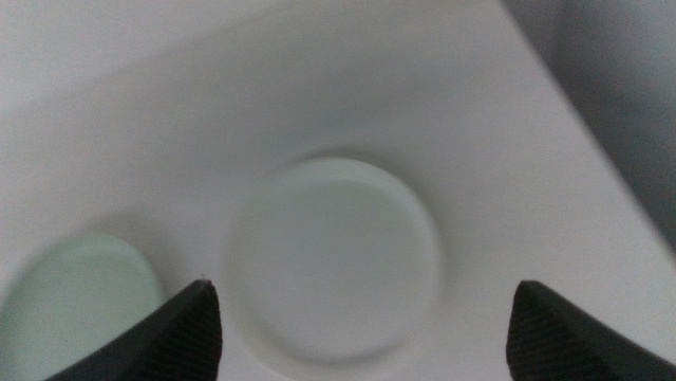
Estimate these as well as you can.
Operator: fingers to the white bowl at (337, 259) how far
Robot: 29.0 cm
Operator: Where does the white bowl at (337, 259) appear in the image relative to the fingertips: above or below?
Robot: above
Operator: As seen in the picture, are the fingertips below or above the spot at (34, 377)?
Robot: above
